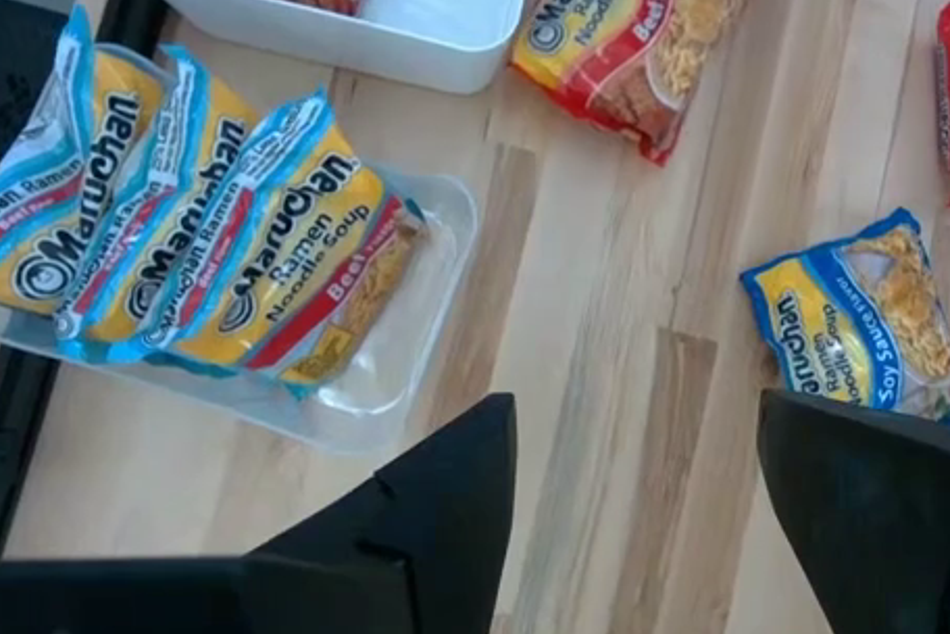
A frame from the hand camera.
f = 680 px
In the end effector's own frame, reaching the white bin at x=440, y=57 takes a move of 7.9 cm to the left, 5.8 cm up and 26.4 cm forward.
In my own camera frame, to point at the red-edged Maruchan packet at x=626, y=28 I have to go up.
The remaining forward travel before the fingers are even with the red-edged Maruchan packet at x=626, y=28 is 32.6 cm.
